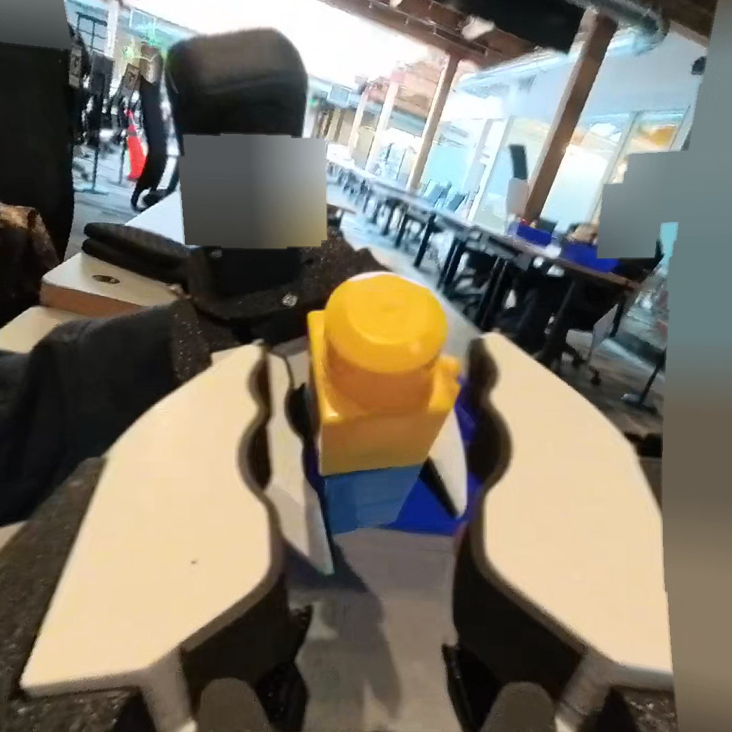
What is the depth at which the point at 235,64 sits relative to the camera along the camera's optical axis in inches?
6.97

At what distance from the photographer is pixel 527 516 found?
78mm

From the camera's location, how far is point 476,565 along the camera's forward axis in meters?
0.071

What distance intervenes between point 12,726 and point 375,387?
0.090m

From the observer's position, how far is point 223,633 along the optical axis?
6.4 cm

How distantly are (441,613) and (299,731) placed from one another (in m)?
0.149

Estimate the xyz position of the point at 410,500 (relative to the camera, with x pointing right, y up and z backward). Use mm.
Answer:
(40, -119, -481)

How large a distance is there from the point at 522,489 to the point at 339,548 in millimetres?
389

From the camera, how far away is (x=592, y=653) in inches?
2.35

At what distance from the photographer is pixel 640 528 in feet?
0.248

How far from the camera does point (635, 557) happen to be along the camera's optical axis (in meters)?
0.071

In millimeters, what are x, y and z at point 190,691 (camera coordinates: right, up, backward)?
(-20, -37, -62)

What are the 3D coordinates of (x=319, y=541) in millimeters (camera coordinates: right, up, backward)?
(-15, -58, -181)

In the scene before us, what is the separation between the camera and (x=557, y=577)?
2.70 inches

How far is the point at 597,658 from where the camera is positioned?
5.9 centimetres
